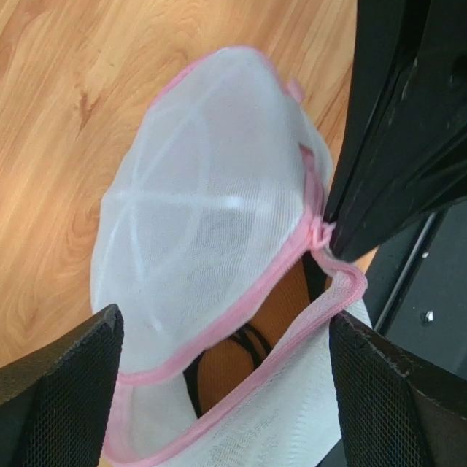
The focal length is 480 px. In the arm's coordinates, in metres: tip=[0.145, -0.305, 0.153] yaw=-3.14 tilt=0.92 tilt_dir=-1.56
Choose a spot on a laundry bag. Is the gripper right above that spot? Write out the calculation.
Laundry bag: at (215, 230)
Spot straight below the gripper: (225, 316)
Error right in the image ≈ -0.004 m
Error up in the image ≈ 0.030 m
Image right, in the arm's axes = (cos(yaw), sin(yaw)) = (cos(-3.14), sin(-3.14)) = (-1.000, -0.002)
Image up, in the arm's axes = (-sin(yaw), cos(yaw)) = (0.002, -1.000)
Move = error right × image right + error up × image up = -0.004 × (-1.000, -0.002) + 0.030 × (0.002, -1.000) = (0.004, -0.030) m
New position = tip + move = (0.145, -0.305) + (0.004, -0.030) = (0.149, -0.335) m
Distance to move = √(0.004² + (-0.030)²) = 0.030 m
Lined up (within 0.02 m)? 0.030 ≥ 0.02, so no
